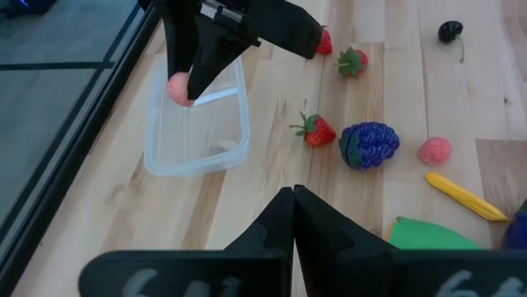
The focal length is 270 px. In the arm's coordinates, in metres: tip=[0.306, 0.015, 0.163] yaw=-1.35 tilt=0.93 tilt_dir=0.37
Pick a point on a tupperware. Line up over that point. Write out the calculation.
Tupperware: at (200, 131)
Where the gripper would land: (313, 266)
Error right in the picture ≈ -0.134 m
Error up in the picture ≈ 0.169 m
Picture right, in the arm's axes = (cos(yaw), sin(yaw)) = (cos(-1.35), sin(-1.35)) = (0.219, -0.976)
Picture up, in the arm's axes = (-sin(yaw), cos(yaw)) = (0.976, 0.219)
Move = error right * picture right + error up * picture up = -0.134 * (0.219, -0.976) + 0.169 * (0.976, 0.219) = (0.136, 0.168) m
Target = tip + move = (0.306, 0.015) + (0.136, 0.168) = (0.442, 0.183) m
Length of the move = sqrt(0.136^2 + 0.168^2) = 0.216 m
Lined up before the move (within 0.02 m)? 0.216 >= 0.02, so no
